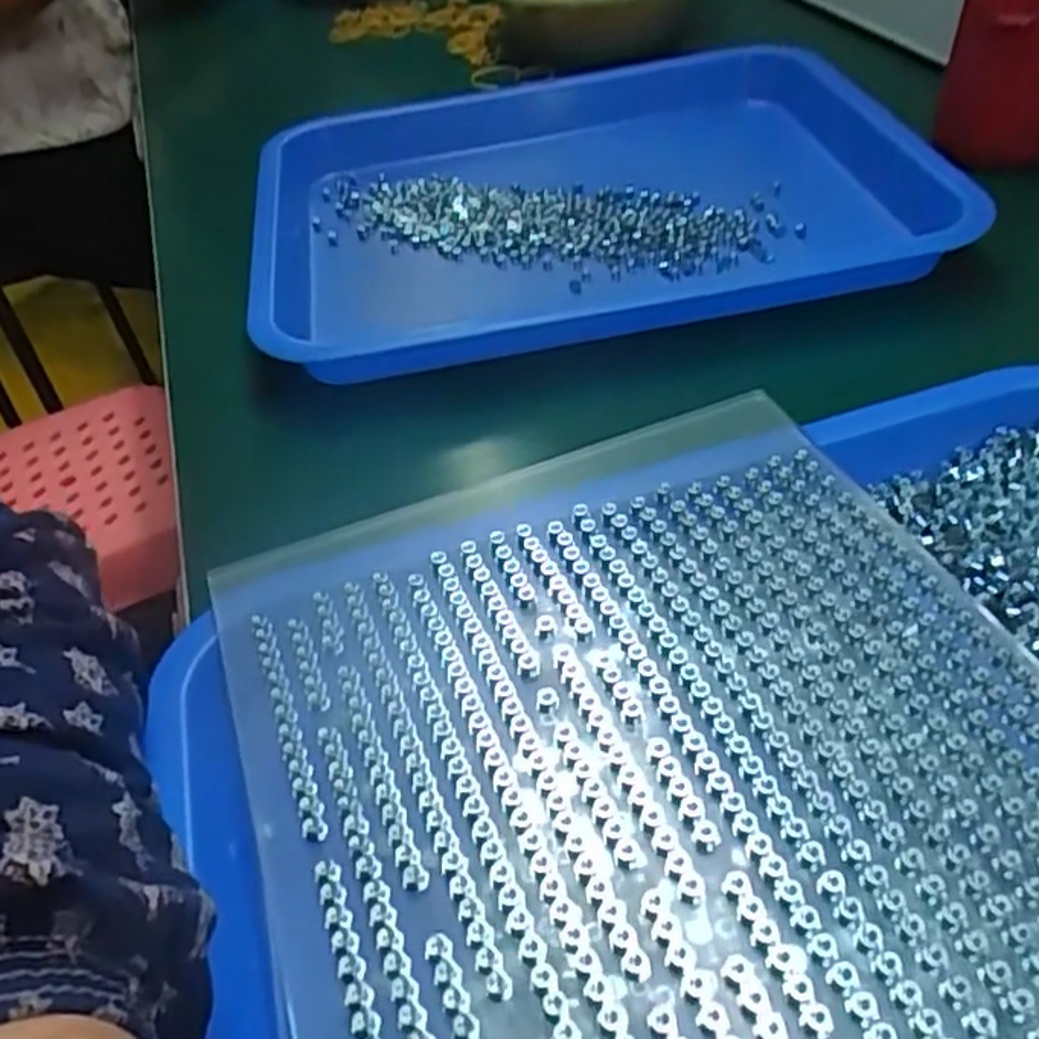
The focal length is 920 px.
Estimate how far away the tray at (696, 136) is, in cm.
56.4
